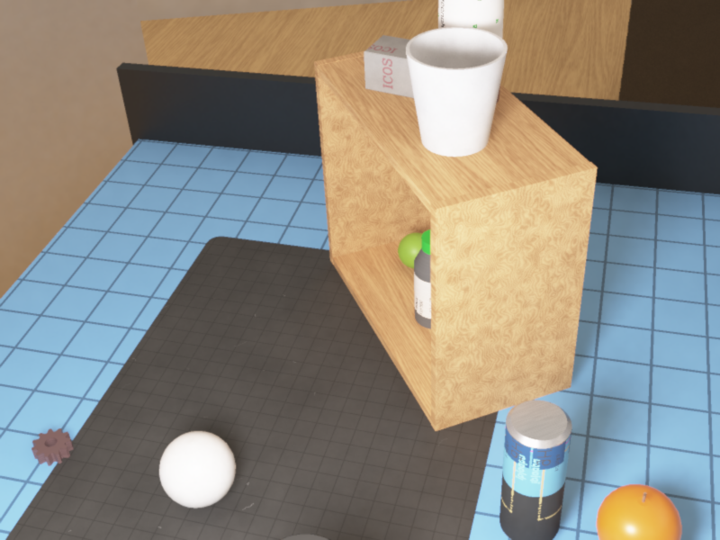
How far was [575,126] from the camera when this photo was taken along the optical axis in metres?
1.259

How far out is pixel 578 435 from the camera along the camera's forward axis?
3.101 ft

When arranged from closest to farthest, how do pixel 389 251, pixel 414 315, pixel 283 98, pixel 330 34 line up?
pixel 414 315, pixel 389 251, pixel 283 98, pixel 330 34

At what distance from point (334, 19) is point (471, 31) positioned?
9.396ft

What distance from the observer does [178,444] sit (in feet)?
2.853

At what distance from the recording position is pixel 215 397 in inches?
39.74

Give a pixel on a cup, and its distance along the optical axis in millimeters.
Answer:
(455, 92), 813 millimeters

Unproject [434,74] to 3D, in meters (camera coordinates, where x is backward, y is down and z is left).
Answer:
(-0.807, -0.164, -0.062)

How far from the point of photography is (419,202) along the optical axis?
1178mm

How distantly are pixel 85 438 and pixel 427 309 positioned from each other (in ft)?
1.248

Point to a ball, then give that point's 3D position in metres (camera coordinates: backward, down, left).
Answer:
(197, 469), at (-0.853, 0.176, 0.144)

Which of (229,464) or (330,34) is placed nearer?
(229,464)

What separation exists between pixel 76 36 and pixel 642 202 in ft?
4.143

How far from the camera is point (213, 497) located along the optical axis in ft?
2.842

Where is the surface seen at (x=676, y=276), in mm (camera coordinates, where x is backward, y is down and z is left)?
(-1134, 8, -371)

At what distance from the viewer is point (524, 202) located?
2.716ft

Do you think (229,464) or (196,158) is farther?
(196,158)

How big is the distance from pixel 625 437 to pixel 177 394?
457mm

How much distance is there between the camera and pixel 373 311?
3.584 feet
